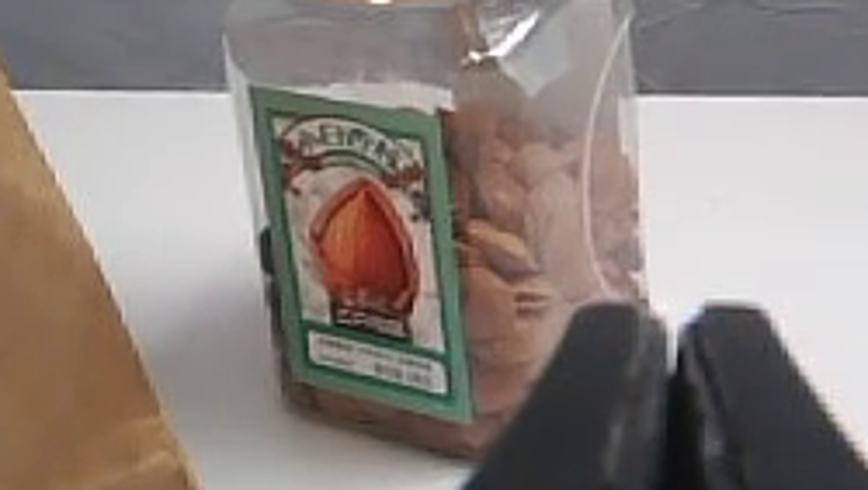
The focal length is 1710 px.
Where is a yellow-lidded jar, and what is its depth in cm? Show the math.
Position in the image: (428, 57)
Endpoints: (248, 154), (633, 137)
Apparent size = sqrt((633 - 248)^2 + (154 - 137)^2) = 385 px
True size: about 11.6 cm
Distance from the camera = focal length * true size / apparent size = 1710 * 11.6 / 385 = 51.5 cm
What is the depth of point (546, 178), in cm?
49.5
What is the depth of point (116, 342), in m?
0.39
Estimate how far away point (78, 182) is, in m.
0.70
